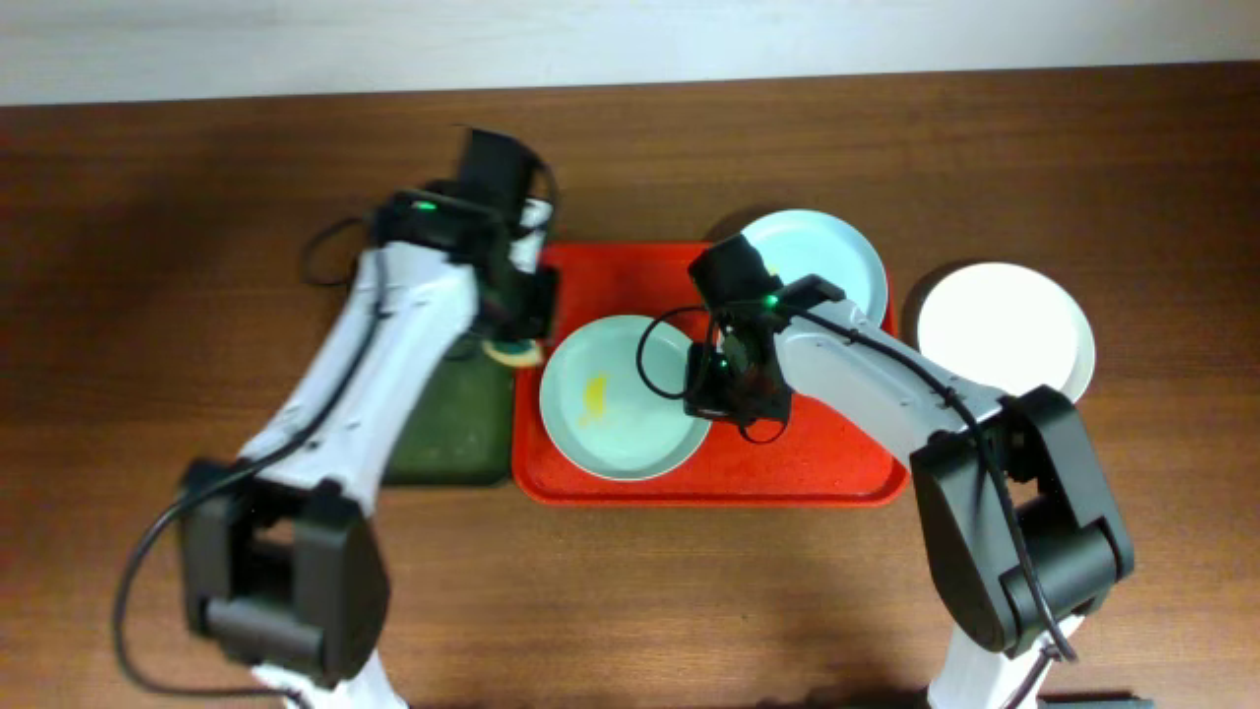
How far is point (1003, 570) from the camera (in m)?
0.476
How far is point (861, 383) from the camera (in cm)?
56.8
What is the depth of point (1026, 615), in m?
0.480
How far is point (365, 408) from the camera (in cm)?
48.5
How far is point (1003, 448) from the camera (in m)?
0.513
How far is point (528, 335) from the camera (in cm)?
74.9
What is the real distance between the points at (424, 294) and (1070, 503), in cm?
38.2
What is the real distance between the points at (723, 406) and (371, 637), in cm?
41.1
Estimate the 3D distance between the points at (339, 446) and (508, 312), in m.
0.271
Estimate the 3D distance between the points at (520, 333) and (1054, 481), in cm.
41.8
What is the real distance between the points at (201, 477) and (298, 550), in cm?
6.2
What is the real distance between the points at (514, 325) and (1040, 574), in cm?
43.9
